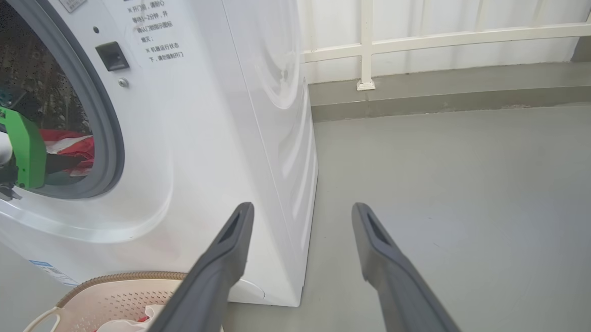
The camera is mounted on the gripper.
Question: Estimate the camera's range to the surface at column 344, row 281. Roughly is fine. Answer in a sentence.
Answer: The camera is separated from the surface at column 344, row 281 by 18 in.

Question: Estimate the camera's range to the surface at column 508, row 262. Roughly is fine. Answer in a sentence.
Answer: The camera is separated from the surface at column 508, row 262 by 17 in.

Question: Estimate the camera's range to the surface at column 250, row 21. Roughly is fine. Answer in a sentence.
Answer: The camera is separated from the surface at column 250, row 21 by 10 in.

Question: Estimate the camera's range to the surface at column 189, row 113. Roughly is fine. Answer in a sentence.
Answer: The camera is separated from the surface at column 189, row 113 by 8 in.

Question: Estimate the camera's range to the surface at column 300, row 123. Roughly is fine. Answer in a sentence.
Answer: The camera is separated from the surface at column 300, row 123 by 19 in.

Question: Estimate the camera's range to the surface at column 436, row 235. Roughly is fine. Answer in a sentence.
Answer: The camera is separated from the surface at column 436, row 235 by 20 in.

